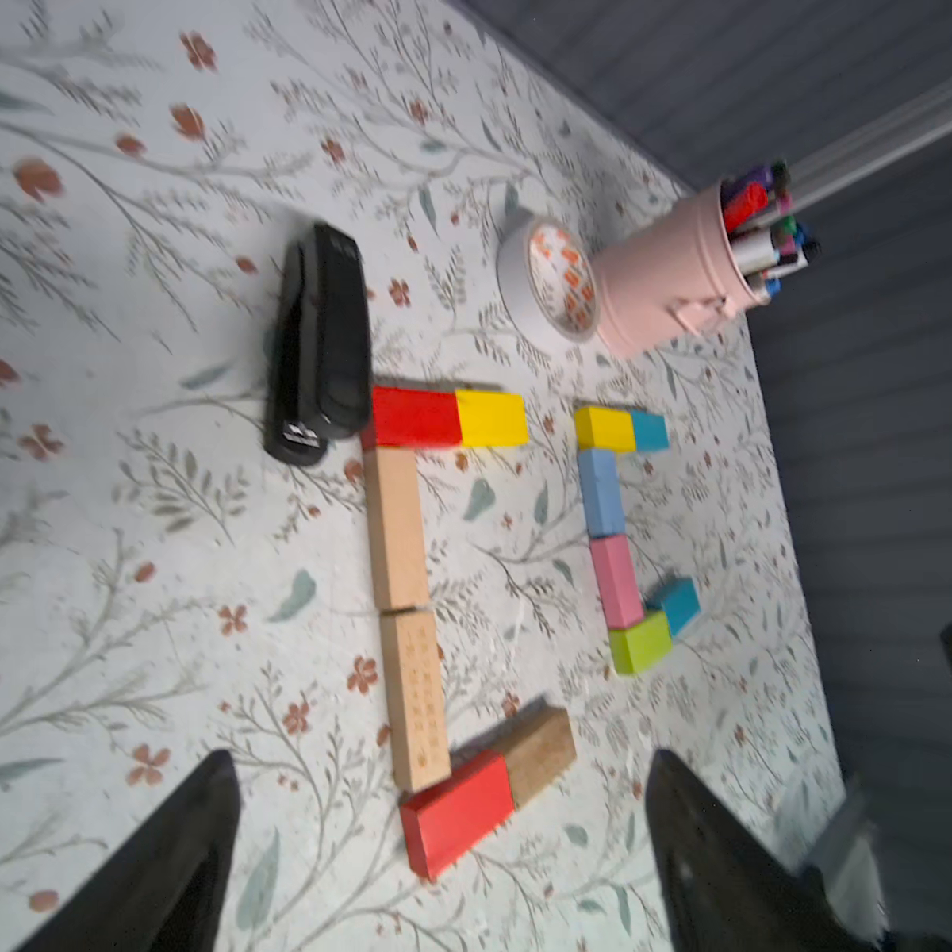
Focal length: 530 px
Question: In this image, is the red block @ (454, 815) narrower than 2 cm? (yes/no)
Answer: no

Question: What is the length of the red block @ (454, 815) at its widest or tallest, whichever is longer in cm? Roughly is fine.
Answer: 6

Question: Camera-to-red block @ (454, 815) range in cm? Roughly is fine.
Answer: 26

Question: farther from camera: the yellow block @ (491, 414) or the wood block @ (412, 659)?
Answer: yellow block

